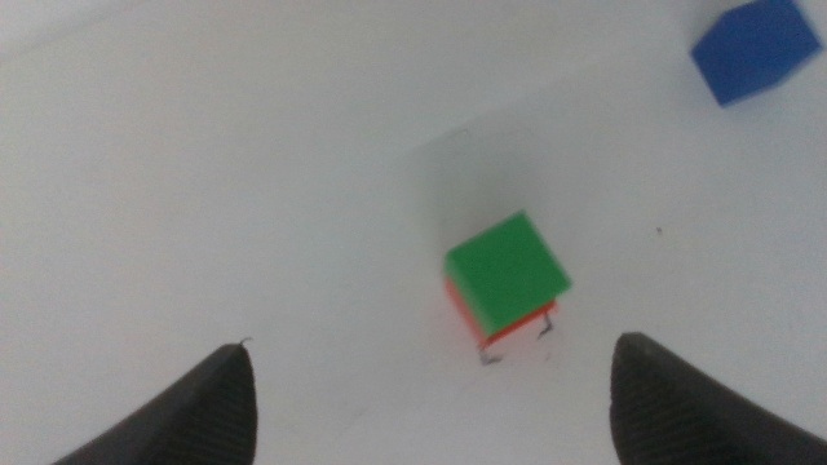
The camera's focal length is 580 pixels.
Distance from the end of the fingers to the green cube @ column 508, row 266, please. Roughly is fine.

Measured at the fingertips, my distance to the green cube @ column 508, row 266 is 19 centimetres.

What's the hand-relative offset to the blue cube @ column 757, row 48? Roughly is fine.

The three-part move needed to put the fingertips on the blue cube @ column 757, row 48 is 23 centimetres right, 4 centimetres up and 31 centimetres forward.

